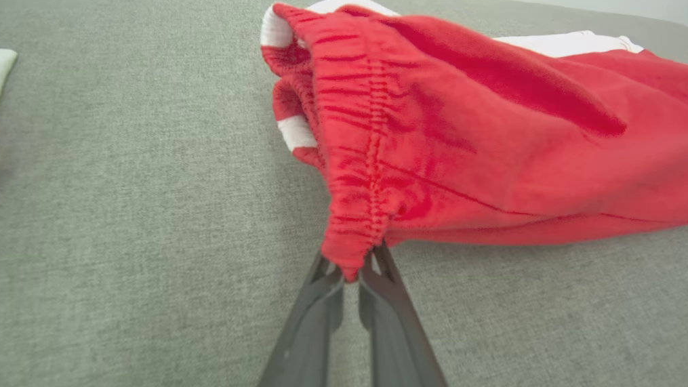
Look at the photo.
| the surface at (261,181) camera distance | 14.1 centimeters |
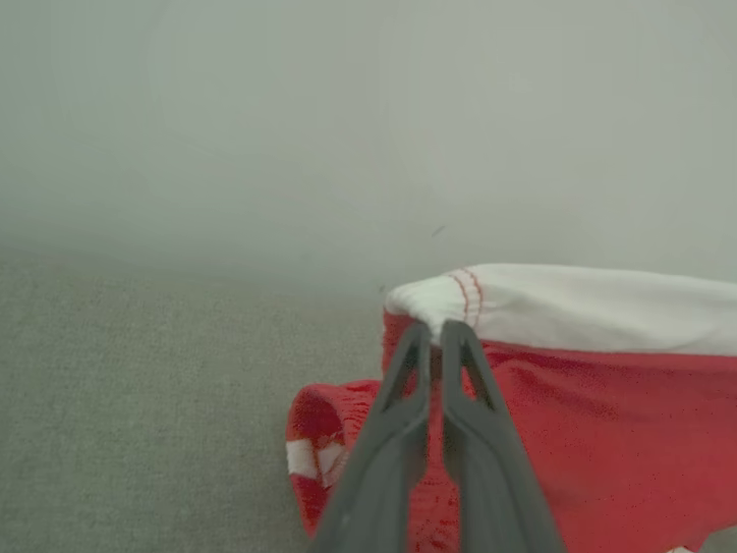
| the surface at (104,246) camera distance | 44.3 centimeters |
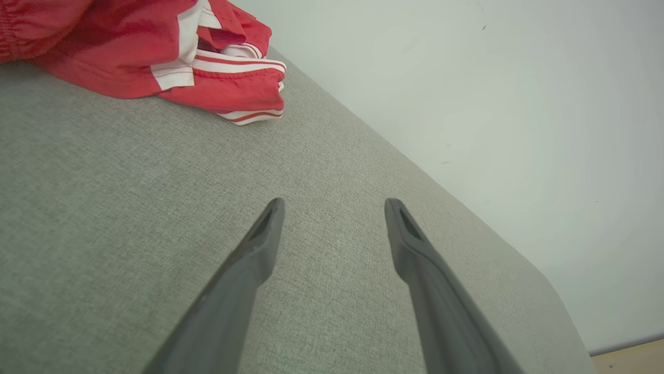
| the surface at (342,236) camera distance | 21.2 centimeters |
